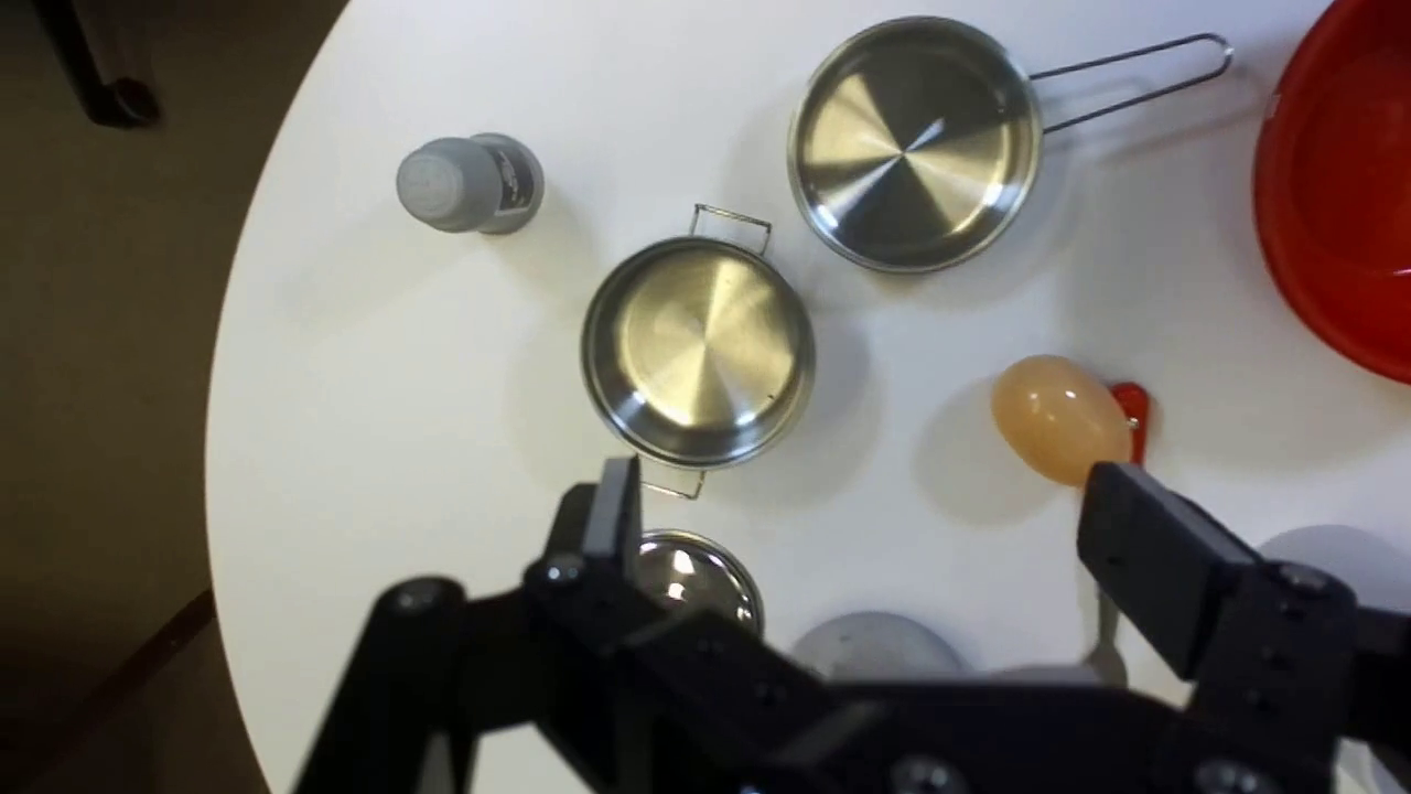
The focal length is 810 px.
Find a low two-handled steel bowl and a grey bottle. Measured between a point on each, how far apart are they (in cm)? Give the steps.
Low two-handled steel bowl: pixel (698, 332), depth: about 35.3 cm
Grey bottle: pixel (467, 178), depth: about 31.1 cm
Offset across the image: about 10.4 cm
Depth offset = 35.3 - 31.1 = 4.2 cm
Straight-line distance = sqrt(offset across the image^2 + depth offset^2) = sqrt(10.4^2 + 4.2^2) = 11.2 cm
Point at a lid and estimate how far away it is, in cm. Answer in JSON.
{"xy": [692, 575], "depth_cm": 39.8}
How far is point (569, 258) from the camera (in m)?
0.38
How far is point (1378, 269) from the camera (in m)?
0.32
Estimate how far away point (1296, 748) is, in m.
0.08
